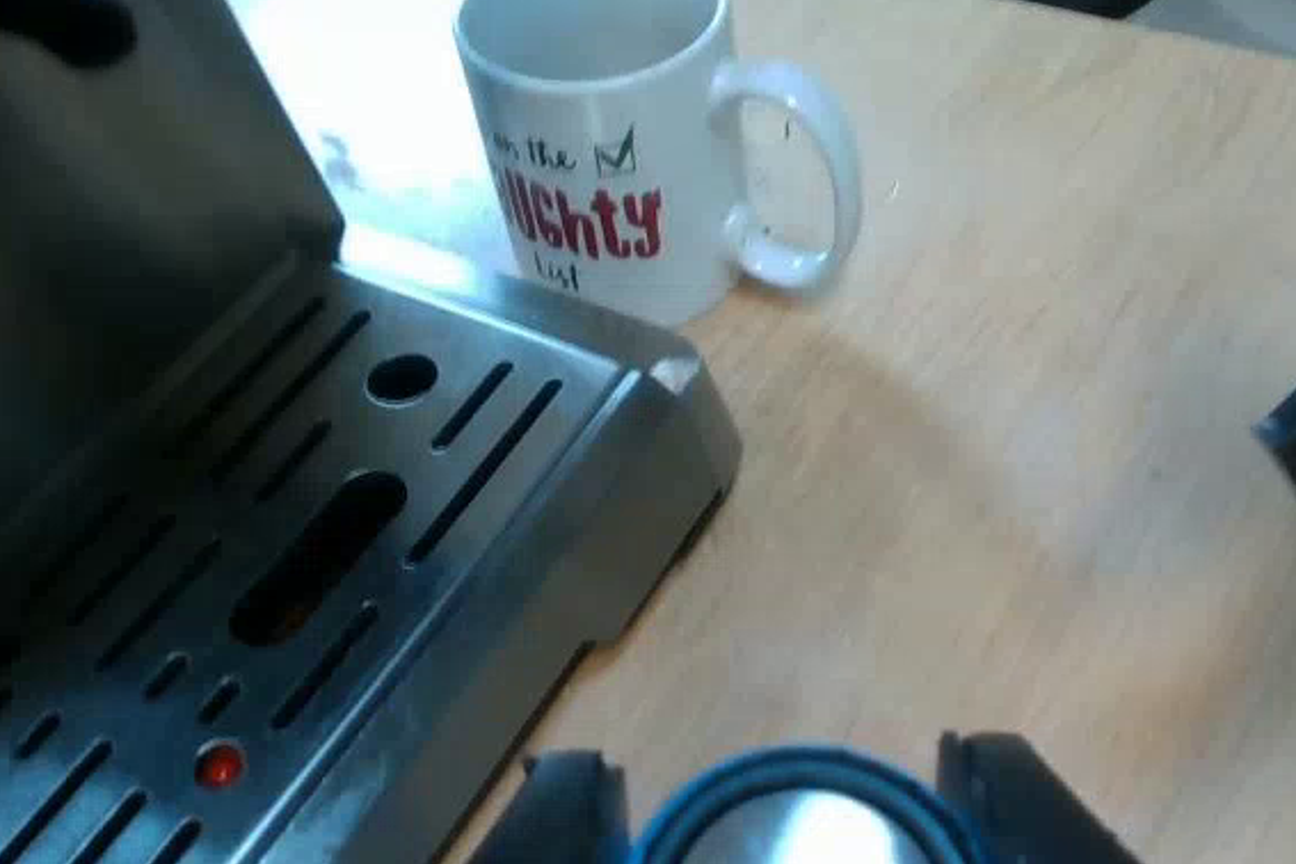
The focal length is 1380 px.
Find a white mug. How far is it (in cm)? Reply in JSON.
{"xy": [666, 220], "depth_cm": 41.8}
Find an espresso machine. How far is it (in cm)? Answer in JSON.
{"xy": [325, 513], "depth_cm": 34.2}
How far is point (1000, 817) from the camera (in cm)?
9.8
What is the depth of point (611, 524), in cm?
34.8
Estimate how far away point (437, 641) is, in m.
0.315
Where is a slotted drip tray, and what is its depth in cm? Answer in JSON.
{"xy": [300, 604], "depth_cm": 33.4}
